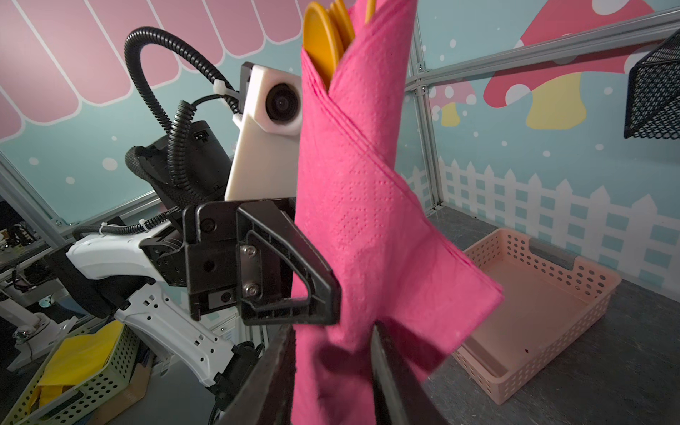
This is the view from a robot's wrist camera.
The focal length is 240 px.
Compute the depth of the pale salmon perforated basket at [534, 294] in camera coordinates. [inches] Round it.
20 in.

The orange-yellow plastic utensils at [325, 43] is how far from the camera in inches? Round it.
3 in.

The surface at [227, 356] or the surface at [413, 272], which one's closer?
The surface at [413, 272].

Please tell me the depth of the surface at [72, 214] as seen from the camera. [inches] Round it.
21 in.

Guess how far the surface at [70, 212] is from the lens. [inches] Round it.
21 in.

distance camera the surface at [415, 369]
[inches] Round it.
4 in.

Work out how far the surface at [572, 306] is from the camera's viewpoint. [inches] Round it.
19 in.

